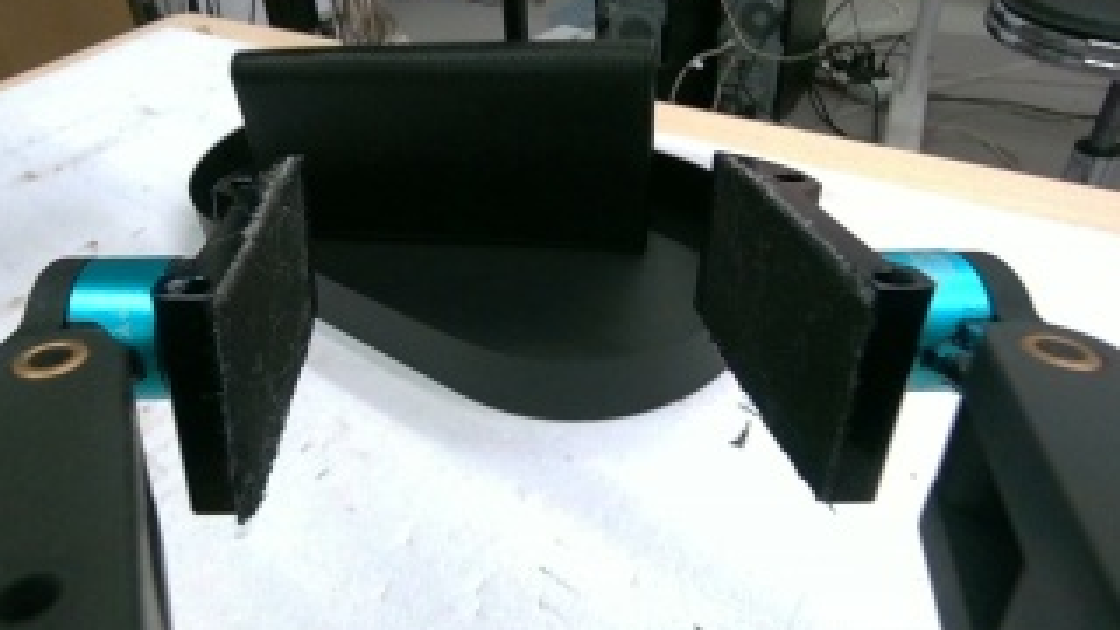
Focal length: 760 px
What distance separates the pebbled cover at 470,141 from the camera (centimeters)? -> Somewhere near 33.6 cm.
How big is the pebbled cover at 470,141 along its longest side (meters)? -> About 0.183 m.
